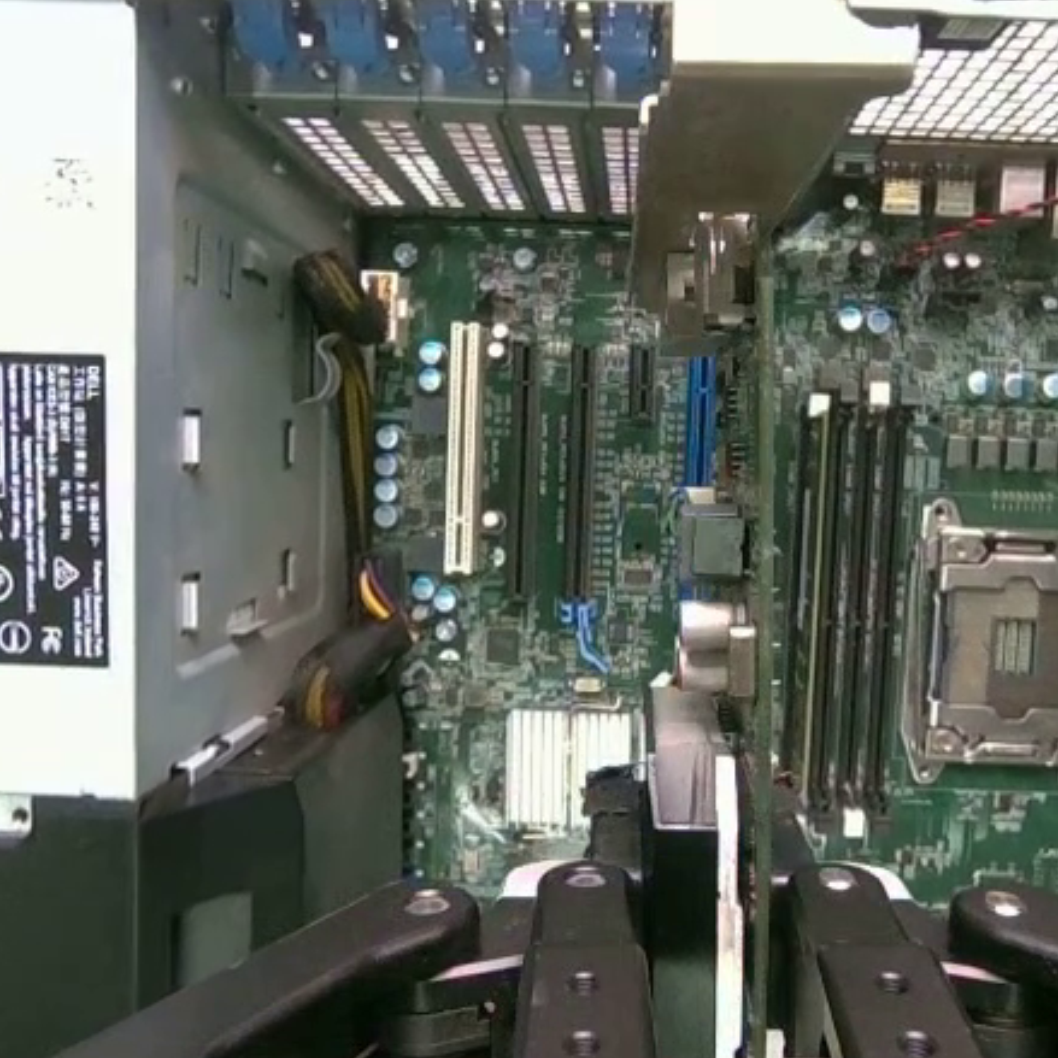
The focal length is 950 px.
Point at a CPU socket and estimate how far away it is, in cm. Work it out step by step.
Location: (1015, 610)
Edge pixels: (1007, 764), (1019, 531)
Apparent size = √((1019 - 1007)² + (764 - 531)²) = 233 px
Physical size ≈ 8.4 cm
Distance = focal length × physical size / apparent size = 950 × 8.4 / 233 = 34.2 cm
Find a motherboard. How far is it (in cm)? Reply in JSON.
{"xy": [1015, 659], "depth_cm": 33.7}
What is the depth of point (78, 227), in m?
0.19
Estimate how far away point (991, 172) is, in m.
0.31
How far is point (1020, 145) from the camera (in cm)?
29.2
